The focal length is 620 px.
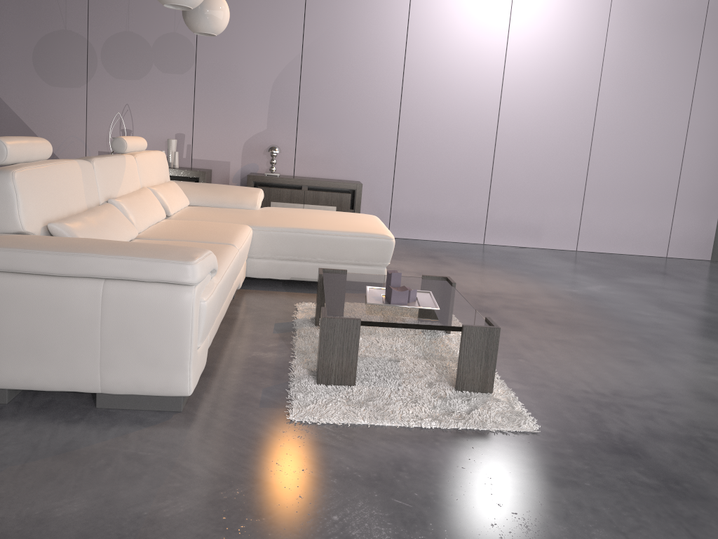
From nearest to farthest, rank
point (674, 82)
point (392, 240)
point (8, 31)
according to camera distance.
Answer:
point (392, 240)
point (8, 31)
point (674, 82)

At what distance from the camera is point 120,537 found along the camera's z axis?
145cm

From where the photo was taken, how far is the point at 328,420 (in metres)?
2.12

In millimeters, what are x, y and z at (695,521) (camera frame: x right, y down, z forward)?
(927, 780, 1713)

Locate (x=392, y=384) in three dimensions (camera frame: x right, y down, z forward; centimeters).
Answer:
(13, 58, 247)

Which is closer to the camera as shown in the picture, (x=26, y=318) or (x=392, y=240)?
(x=26, y=318)

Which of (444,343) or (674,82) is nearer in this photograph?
(444,343)

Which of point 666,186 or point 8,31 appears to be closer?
point 8,31

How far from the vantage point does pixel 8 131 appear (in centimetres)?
589

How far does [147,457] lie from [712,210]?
21.4 ft

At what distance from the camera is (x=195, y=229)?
339 cm

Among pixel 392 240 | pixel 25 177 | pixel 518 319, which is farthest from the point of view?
pixel 392 240

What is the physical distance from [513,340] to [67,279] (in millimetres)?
2177

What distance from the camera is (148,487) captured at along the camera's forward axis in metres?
1.65

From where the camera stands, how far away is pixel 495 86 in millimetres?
6182

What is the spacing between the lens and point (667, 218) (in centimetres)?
655

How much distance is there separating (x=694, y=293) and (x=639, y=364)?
88.6 inches

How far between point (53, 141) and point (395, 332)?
4.40 metres

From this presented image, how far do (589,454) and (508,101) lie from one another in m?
4.71

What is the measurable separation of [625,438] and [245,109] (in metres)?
4.77

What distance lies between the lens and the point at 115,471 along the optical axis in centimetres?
171

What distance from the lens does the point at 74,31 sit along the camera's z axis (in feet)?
19.0

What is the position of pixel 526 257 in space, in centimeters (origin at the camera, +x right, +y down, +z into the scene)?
(158, 17, 588)
